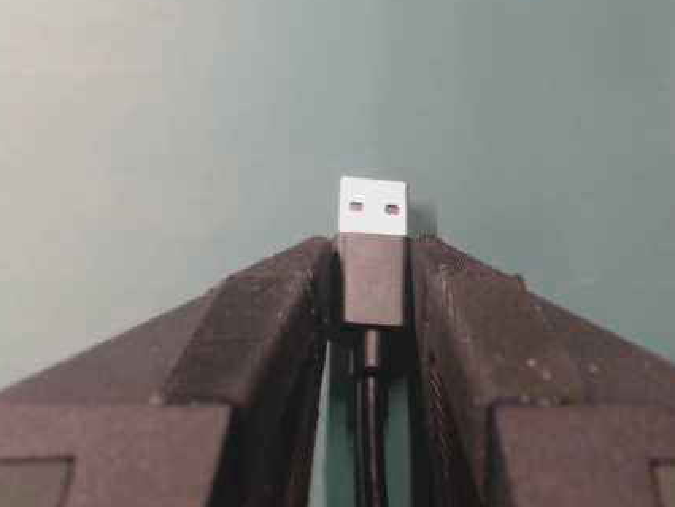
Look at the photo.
Tell me if the spot at pixel (634,272) is beyond 20 cm from the camera. Return a boolean. Answer: false
How far is the spot at pixel (634,272) located from the spot at pixel (547,259)? Answer: 1.4 cm
Report the point-to-point distance between the spot at pixel (474,100) and the spot at pixel (596,177). Answer: 2.4 cm
Depth reading at the spot at pixel (16,123)? Answer: 16.8 cm
How far off is the spot at pixel (596,177) from whoever took this picture? Answer: 16.7 cm
Depth reading at the spot at pixel (204,229)? Answer: 16.0 cm
Estimate how far the spot at pixel (204,229) lies from the spot at pixel (555,123) in the physical scene. Answer: 6.0 cm
